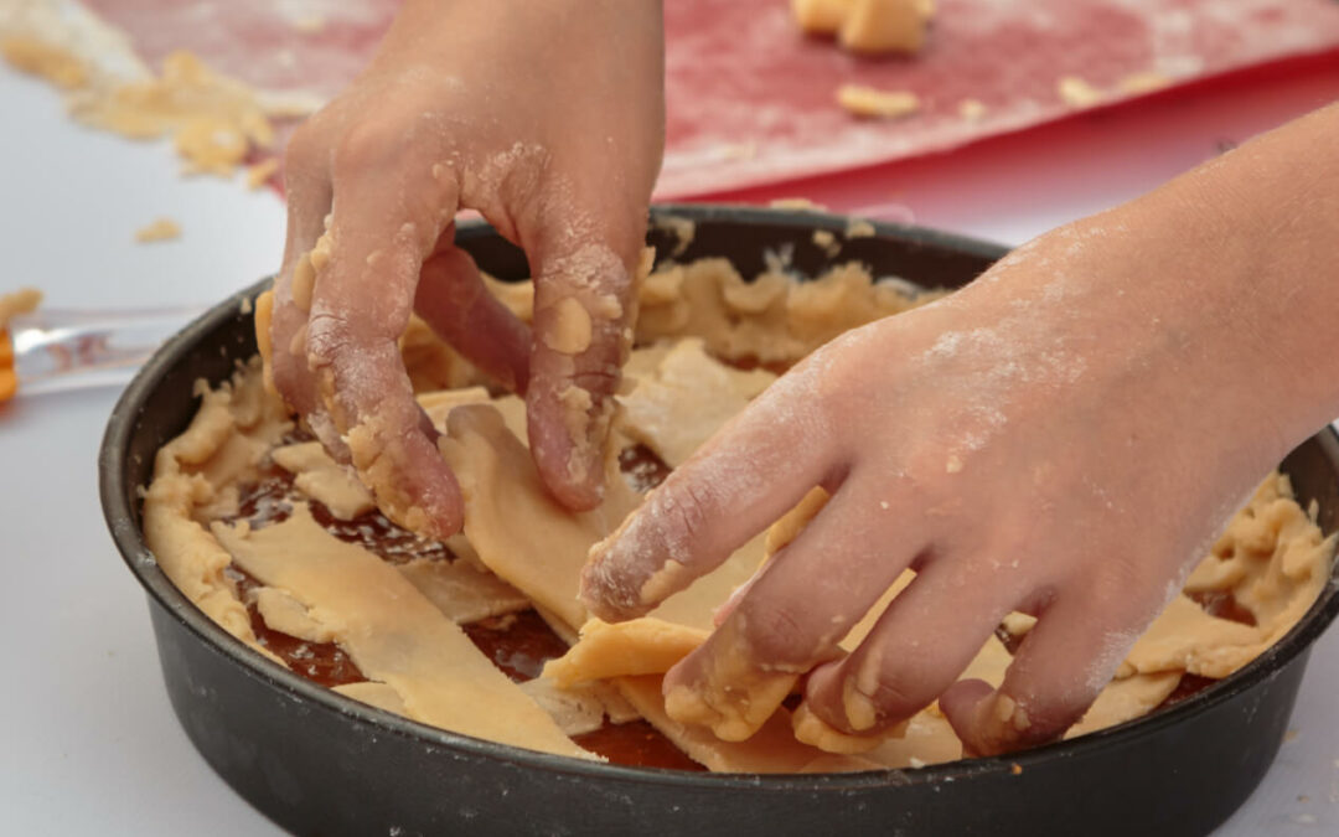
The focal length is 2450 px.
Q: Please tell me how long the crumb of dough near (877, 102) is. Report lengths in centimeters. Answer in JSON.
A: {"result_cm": 2.2}
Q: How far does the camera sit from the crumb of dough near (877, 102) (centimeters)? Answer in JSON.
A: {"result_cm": 65.4}
